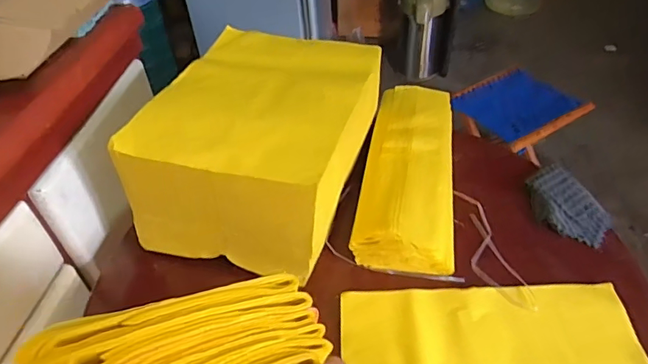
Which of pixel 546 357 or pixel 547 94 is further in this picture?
pixel 547 94

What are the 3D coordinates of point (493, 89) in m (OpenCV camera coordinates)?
(0.468, -0.256, 1.331)

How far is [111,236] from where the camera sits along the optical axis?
0.765m

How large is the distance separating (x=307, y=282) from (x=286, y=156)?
19.3 centimetres

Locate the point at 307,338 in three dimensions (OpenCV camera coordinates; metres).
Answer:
(-0.007, 0.067, 0.205)

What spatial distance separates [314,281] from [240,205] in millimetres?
167

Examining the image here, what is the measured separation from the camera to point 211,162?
56.2cm

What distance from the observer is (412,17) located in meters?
1.792

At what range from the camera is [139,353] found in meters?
0.193

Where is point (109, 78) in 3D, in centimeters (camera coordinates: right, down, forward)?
(-34.9, -16.8, 78.0)

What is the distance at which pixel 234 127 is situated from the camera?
59.1 centimetres

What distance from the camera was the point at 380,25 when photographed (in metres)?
2.095

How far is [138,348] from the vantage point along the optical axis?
0.635 feet

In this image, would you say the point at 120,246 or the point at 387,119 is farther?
the point at 387,119

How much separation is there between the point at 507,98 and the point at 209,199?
0.988 meters

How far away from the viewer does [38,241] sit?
0.641m

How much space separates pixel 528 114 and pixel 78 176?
1.054 m

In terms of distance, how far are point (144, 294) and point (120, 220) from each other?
0.156 m

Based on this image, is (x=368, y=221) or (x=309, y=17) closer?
(x=368, y=221)

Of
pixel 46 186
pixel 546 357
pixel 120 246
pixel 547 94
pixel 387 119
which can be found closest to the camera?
pixel 546 357

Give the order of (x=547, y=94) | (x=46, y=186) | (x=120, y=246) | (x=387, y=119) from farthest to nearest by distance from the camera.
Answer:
(x=547, y=94) → (x=387, y=119) → (x=120, y=246) → (x=46, y=186)

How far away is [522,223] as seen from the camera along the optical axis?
710 mm

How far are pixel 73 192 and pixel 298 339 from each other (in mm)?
600
